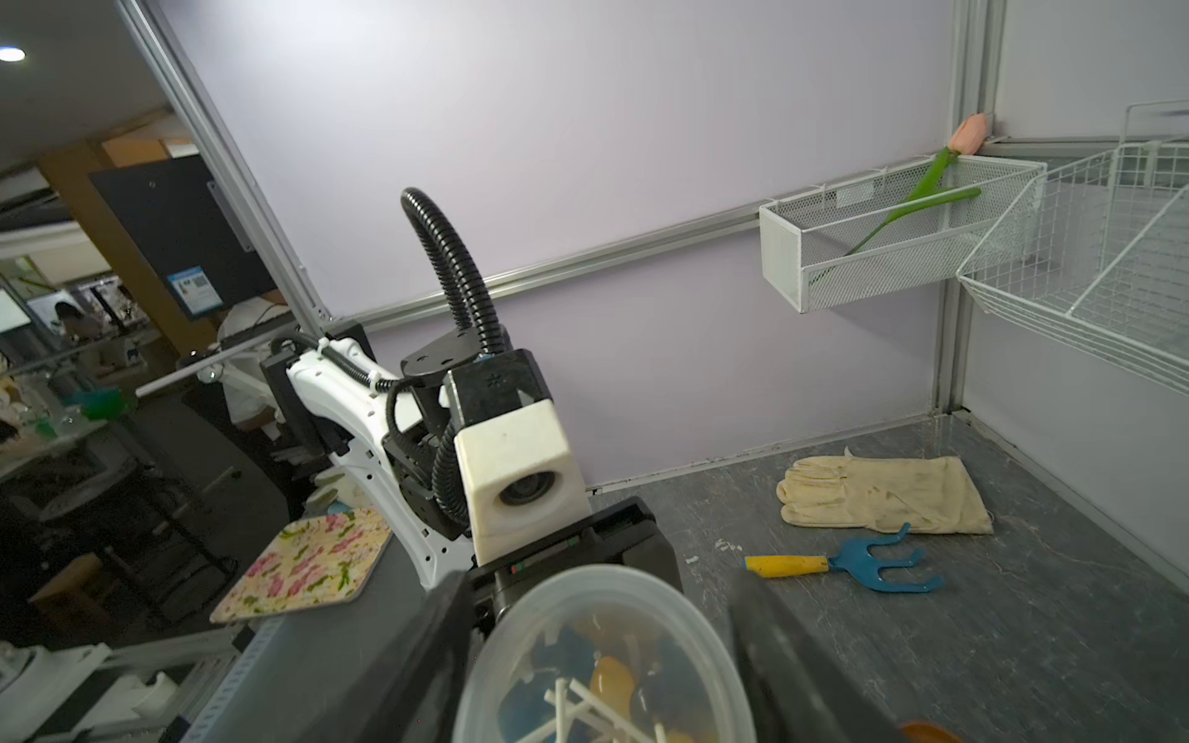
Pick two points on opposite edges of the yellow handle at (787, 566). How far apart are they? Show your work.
Real size ≈ 10.0 cm
Edge pixels: (746, 566), (828, 566)
Apparent size = 828 − 746 = 82 px
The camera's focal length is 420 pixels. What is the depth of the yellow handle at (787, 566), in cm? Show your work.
Distance from the camera = focal length × real size / apparent size = 420 × 10.0 / 82 = 51.2 cm
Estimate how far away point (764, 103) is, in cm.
57.3
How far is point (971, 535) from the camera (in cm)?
52.0
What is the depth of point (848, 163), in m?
0.599
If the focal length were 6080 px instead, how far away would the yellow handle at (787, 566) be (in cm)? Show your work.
Distance from the camera = focal length × real size / apparent size = 6080 × 10.0 / 82 = 741.5 cm
